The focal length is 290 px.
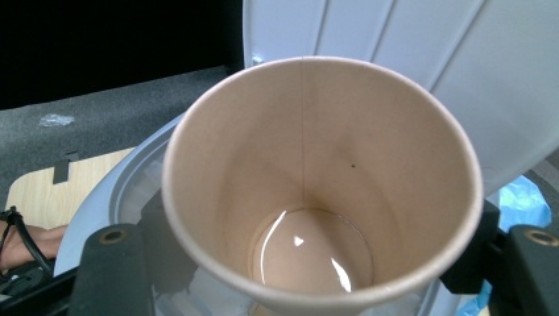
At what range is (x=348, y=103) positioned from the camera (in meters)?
0.096

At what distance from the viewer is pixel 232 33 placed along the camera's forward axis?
4.309 feet

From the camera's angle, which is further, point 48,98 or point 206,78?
point 206,78

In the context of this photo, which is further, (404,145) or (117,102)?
(117,102)

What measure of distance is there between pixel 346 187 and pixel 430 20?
8.1cm

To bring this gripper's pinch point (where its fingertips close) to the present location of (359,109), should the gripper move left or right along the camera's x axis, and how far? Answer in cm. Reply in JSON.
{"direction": "right", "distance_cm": 1.8}

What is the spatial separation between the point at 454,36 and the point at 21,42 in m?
1.406

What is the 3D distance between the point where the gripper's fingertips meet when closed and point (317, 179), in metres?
0.035

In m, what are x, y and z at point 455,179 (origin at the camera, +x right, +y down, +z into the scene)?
(0.042, 0.005, 0.068)

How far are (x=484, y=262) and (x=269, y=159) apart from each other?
8.0cm

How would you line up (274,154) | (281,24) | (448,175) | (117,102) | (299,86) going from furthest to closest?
(117,102) > (281,24) > (274,154) > (299,86) > (448,175)

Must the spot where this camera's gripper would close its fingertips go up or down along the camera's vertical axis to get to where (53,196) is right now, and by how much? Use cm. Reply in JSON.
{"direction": "down", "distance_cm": 5.3}

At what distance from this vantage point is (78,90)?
125.3 centimetres

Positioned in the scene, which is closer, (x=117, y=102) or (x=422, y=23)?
(x=422, y=23)

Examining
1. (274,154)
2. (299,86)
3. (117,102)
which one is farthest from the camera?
(117,102)

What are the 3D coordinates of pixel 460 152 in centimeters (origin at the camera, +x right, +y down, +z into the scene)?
(4.3, -0.1, 6.8)

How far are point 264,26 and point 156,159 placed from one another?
109 millimetres

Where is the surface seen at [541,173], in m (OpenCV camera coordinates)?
(1.179, 0.070, 1.279)

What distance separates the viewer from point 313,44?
0.162 meters

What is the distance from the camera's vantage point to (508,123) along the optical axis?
0.380 ft

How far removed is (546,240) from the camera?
0.063m

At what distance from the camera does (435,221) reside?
0.074m

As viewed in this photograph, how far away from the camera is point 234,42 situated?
1.359 metres

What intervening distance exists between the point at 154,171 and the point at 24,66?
52.33 inches

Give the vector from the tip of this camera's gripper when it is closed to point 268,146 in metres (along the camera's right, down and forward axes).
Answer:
(-0.013, -0.011, 0.003)

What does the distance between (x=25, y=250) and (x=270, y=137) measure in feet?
0.984

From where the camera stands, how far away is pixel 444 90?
128 mm
